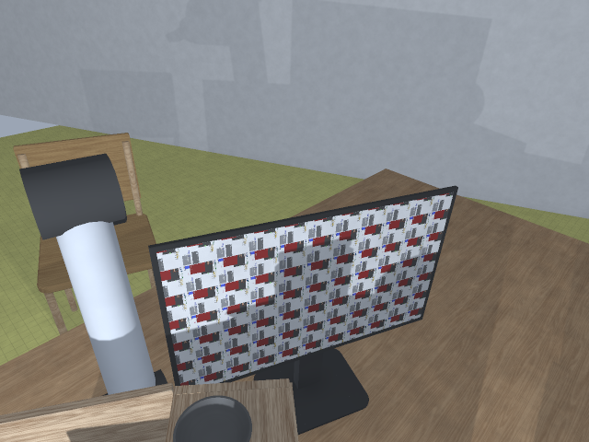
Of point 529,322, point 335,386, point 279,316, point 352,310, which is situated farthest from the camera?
point 529,322

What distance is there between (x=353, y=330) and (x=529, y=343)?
1.707ft

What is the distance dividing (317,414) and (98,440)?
433 mm

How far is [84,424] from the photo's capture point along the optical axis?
1.821 feet

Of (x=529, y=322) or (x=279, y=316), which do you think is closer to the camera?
(x=279, y=316)

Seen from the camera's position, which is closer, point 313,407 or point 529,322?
point 313,407

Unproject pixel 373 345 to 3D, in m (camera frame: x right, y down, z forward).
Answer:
(0.196, 0.311, 1.023)

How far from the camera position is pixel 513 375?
0.962 m

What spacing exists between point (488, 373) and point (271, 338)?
0.555m

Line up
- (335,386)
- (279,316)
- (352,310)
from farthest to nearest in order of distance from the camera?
(335,386) > (352,310) > (279,316)

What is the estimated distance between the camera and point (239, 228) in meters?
0.617

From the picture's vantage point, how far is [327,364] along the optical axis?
37.76 inches

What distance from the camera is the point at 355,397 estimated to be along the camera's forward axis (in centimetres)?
88.8

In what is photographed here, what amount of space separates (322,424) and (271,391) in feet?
1.098

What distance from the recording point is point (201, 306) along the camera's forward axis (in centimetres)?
65.7

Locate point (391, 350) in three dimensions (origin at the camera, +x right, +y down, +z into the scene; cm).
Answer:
(23.9, 31.9, 101.3)

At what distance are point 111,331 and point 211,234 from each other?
0.758ft

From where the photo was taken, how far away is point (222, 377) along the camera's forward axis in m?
0.764

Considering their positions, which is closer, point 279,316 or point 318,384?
point 279,316

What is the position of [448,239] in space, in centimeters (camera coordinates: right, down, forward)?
(53.9, 6.6, 143.5)

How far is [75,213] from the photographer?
1.847 ft

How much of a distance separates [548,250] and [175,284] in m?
1.309

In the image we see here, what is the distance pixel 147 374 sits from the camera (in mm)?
712
